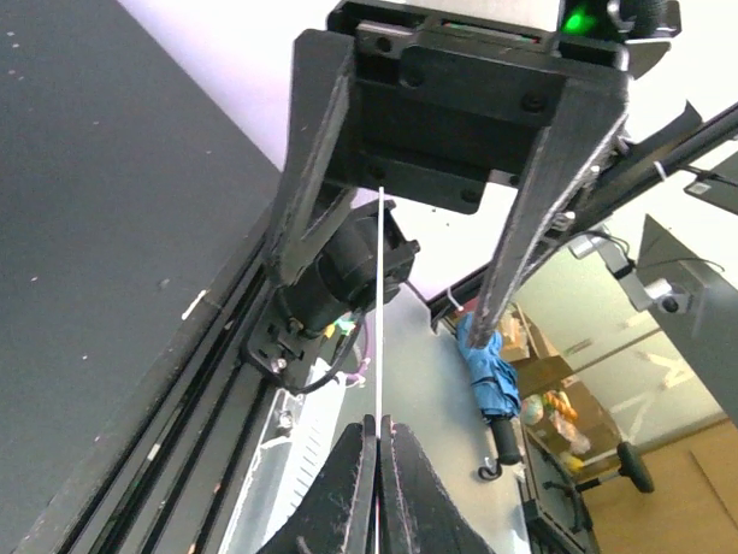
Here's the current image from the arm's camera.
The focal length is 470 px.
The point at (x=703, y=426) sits 348 cm from the camera.
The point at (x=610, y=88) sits 13 cm from the camera.
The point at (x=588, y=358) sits 347 cm from the camera.
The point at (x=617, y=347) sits 340 cm from the camera.
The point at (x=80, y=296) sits 32 cm from the camera.
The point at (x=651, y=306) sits 81 cm from the camera.
